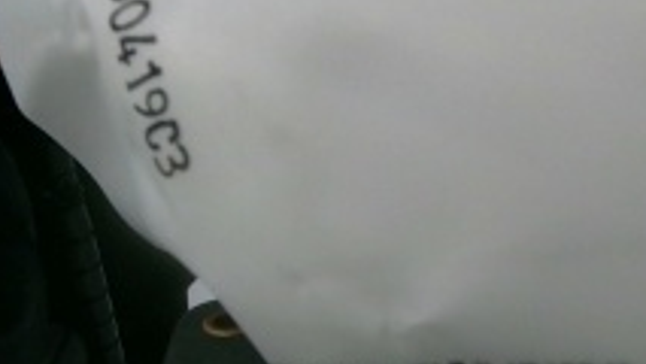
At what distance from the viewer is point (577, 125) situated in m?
0.048

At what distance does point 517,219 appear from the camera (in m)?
0.052

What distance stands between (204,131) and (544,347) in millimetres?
36

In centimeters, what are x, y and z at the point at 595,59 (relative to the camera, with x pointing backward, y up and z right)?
(-4.7, 0.9, 2.0)

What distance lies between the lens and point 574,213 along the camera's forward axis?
5.0 centimetres

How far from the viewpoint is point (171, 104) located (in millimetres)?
64

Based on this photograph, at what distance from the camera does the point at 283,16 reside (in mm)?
57

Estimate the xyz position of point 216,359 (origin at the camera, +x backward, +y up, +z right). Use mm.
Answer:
(-82, -22, -13)

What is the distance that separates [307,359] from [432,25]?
0.121 feet

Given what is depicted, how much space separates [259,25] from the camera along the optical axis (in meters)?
0.058

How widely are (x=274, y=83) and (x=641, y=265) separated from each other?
0.111 feet

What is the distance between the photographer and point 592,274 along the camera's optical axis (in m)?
0.050

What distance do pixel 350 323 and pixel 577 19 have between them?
34 millimetres

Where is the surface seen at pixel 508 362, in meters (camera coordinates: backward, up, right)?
(-0.056, -0.016, 0.016)

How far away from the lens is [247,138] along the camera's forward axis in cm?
6.2

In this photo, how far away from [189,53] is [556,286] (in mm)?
38

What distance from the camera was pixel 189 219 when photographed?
68mm
